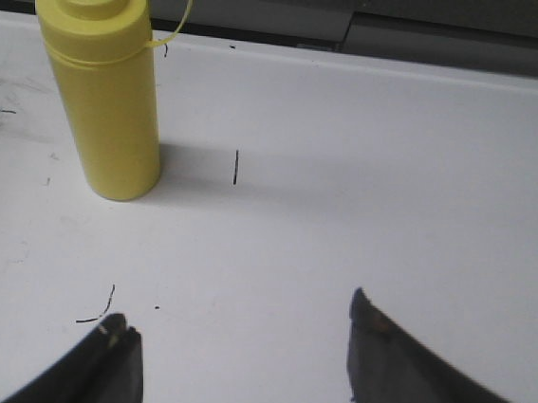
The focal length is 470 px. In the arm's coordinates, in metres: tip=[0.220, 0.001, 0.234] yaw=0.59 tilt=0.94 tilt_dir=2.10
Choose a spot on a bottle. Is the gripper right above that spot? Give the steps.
Bottle: pixel (98, 42)
Going straight down, the gripper lands: below the image
Error right in the image ≈ -0.071 m
Error up in the image ≈ 0.180 m
Image right, in the arm's axes = (cos(yaw), sin(yaw)) = (cos(0.59), sin(0.59)) = (0.831, 0.556)
Image up, in the arm's axes = (-sin(yaw), cos(yaw)) = (-0.556, 0.831)
Move = error right × image right + error up × image up = -0.071 × (0.831, 0.556) + 0.180 × (-0.556, 0.831) = (-0.159, 0.110) m
New position = tip + move = (0.220, 0.001) + (-0.159, 0.110) = (0.061, 0.111) m
Length of the move = √((-0.159)² + 0.110²) = 0.193 m
Lined up (within 0.02 m)? 0.193 ≥ 0.02, so no
